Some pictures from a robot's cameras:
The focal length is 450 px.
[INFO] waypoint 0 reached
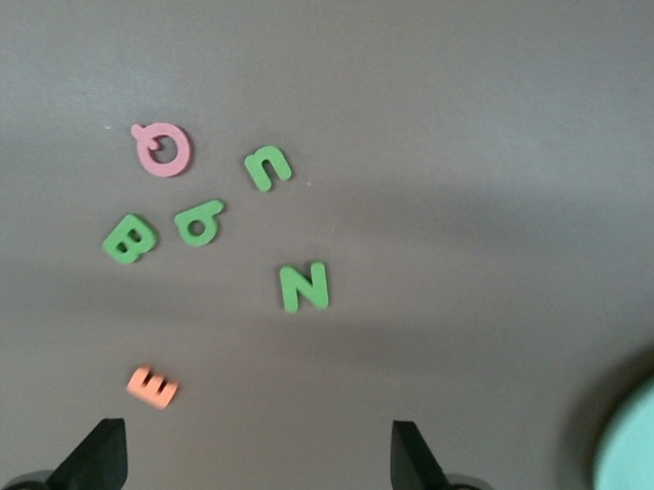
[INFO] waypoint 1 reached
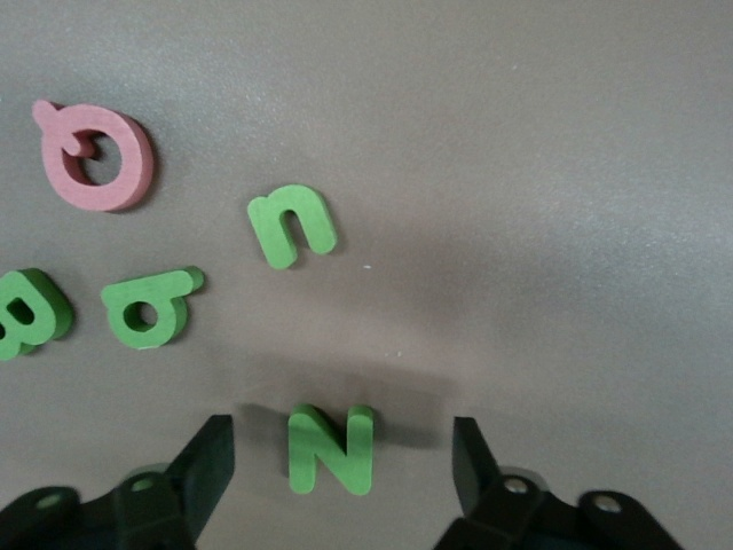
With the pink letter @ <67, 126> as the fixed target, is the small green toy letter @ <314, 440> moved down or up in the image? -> up
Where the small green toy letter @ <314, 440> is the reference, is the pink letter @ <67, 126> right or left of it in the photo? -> left
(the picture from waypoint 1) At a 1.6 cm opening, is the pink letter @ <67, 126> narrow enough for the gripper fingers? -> no
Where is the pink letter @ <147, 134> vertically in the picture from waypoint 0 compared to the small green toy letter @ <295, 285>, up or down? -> up
